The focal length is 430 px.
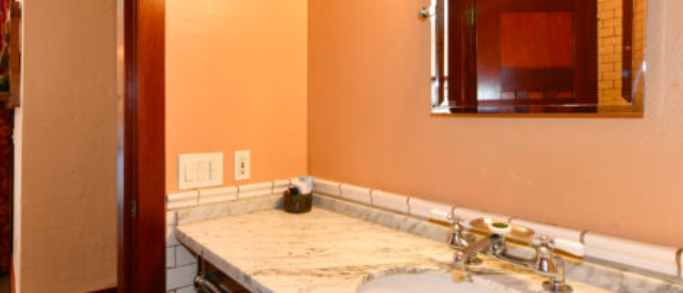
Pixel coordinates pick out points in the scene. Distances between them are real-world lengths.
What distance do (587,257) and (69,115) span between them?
2.44m

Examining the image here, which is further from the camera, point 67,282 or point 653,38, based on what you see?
point 67,282

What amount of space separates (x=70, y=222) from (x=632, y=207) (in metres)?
2.50

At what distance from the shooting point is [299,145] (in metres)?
1.69

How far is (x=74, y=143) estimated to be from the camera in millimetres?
2272

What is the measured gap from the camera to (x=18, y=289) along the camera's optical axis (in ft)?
6.95

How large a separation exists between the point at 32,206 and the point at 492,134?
7.40ft

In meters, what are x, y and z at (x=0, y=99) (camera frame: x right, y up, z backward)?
(-2.20, 0.30, -2.56)

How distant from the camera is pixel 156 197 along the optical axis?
127 centimetres

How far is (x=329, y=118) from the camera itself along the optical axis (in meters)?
1.61

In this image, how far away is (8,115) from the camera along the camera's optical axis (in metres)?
2.92

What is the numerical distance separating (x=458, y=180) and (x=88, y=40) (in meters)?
2.16

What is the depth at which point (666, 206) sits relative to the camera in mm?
918

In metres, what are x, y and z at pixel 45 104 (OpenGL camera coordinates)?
(-1.59, 0.23, -2.16)

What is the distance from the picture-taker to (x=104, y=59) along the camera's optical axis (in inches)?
93.2

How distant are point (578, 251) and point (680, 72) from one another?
392 mm

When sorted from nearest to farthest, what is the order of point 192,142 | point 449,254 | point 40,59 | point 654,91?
point 654,91 < point 449,254 < point 192,142 < point 40,59

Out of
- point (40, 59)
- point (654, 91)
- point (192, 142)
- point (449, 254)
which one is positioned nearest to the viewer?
point (654, 91)

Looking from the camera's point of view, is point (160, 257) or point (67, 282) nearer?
point (160, 257)

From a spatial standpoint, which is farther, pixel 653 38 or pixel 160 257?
pixel 160 257

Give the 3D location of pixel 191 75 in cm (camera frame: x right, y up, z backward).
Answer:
(-49, 23, -136)

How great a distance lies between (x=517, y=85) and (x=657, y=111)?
29 centimetres

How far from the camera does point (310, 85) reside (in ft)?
5.53
